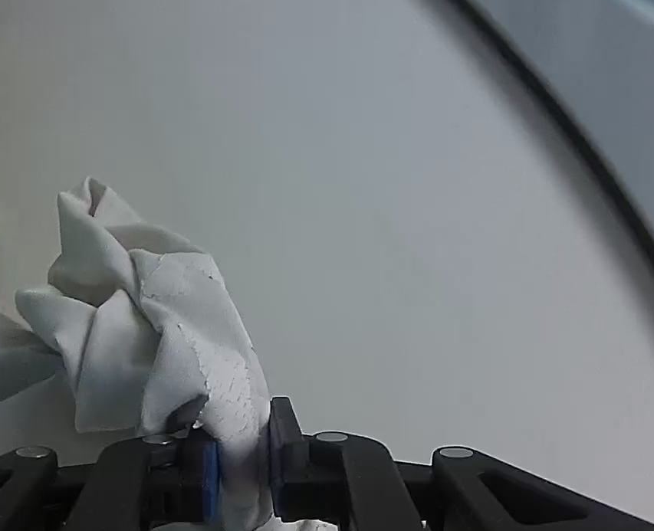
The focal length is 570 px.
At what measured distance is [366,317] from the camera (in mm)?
507

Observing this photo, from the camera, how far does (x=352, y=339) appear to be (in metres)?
0.50

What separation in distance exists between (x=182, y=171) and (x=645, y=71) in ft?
1.78

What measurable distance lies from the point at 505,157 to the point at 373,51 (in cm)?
19.7

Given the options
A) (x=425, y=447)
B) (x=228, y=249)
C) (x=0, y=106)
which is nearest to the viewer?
(x=425, y=447)

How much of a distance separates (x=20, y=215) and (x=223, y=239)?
0.25m

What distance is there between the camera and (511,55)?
59.7 cm

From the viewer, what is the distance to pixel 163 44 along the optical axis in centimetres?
66.3

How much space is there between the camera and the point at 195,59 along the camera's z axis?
647 millimetres

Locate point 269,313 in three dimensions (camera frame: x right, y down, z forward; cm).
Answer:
(-5.2, 4.4, 51.4)

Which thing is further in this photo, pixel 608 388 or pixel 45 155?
pixel 45 155

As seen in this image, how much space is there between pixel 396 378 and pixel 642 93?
0.42m

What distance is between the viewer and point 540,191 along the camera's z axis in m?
0.55

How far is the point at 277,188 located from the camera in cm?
56.6

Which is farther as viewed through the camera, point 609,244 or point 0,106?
point 0,106

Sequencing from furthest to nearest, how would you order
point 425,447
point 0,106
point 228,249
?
point 0,106
point 228,249
point 425,447

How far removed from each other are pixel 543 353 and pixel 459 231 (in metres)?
0.14

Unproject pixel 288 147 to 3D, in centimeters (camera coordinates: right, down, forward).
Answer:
(-3.8, -12.2, 58.4)

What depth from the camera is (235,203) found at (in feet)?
1.85

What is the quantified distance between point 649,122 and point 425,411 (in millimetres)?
389

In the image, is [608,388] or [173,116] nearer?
[608,388]

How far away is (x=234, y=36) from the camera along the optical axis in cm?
65.6

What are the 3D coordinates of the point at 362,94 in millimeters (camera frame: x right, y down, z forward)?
(41, -185, 605)
